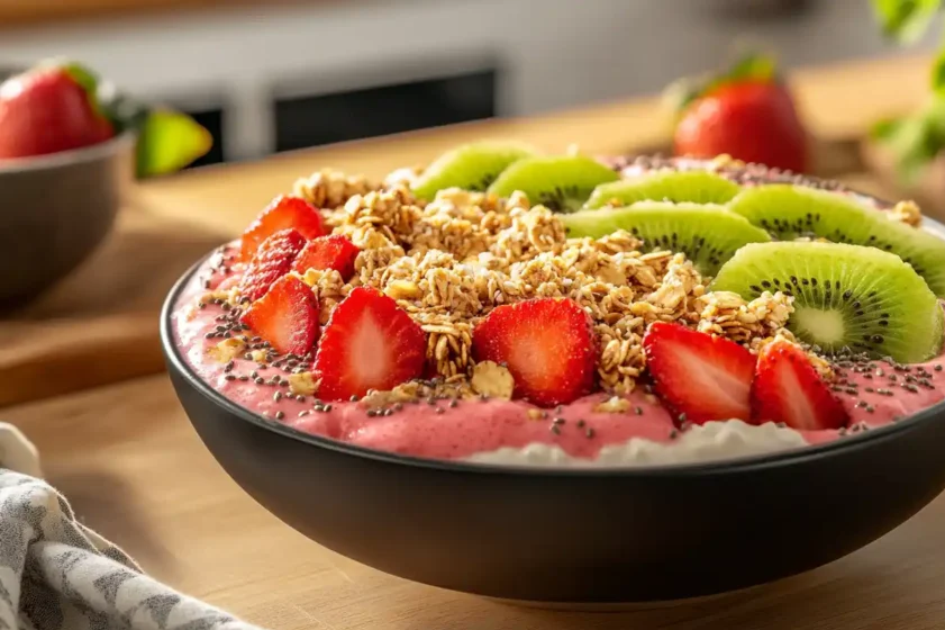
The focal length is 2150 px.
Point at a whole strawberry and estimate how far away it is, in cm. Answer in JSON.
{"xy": [742, 118], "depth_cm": 67.6}
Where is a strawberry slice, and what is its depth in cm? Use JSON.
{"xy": [541, 349], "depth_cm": 41.2}
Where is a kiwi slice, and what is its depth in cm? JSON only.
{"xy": [859, 231], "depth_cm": 48.0}
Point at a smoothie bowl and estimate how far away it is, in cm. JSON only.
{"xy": [589, 370], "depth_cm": 41.0}
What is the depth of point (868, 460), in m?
0.396
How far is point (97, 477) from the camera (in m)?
0.499
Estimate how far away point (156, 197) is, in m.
0.675
